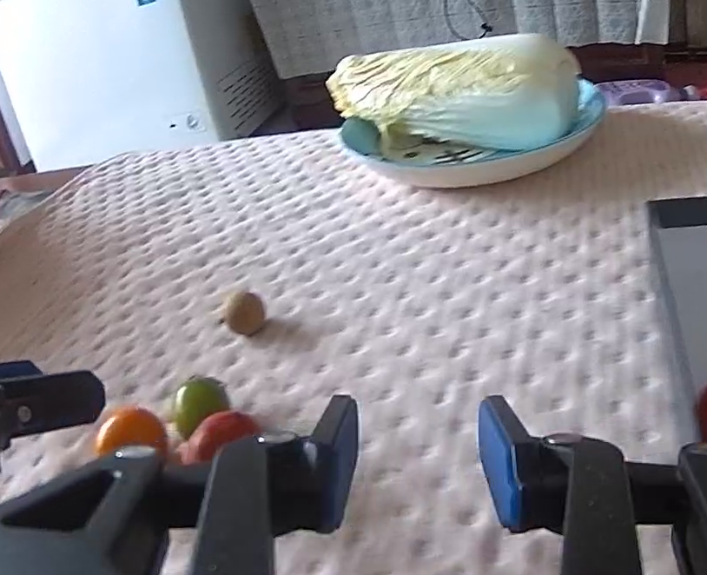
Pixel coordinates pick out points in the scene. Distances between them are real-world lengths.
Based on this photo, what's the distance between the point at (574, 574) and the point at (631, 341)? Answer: The distance from the point at (574, 574) to the point at (631, 341) is 0.235 m.
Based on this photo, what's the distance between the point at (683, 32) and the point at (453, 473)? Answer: The distance from the point at (683, 32) to the point at (453, 473) is 2.029 m.
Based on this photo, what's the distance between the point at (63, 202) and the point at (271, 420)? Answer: The distance from the point at (63, 202) to the point at (271, 420) is 0.426 m.
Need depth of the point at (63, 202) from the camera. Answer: Seen from the camera, the point at (63, 202) lies at a depth of 0.599 m.
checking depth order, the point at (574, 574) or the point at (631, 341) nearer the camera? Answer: Of the point at (574, 574) and the point at (631, 341), nearest the camera position is the point at (574, 574).
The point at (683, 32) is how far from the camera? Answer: The camera sees the point at (683, 32) at a depth of 1.756 m.
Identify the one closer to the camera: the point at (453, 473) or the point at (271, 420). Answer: For the point at (453, 473) versus the point at (271, 420), closer to the camera is the point at (453, 473).
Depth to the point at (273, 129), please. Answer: In camera coordinates, the point at (273, 129) has a depth of 2.106 m.
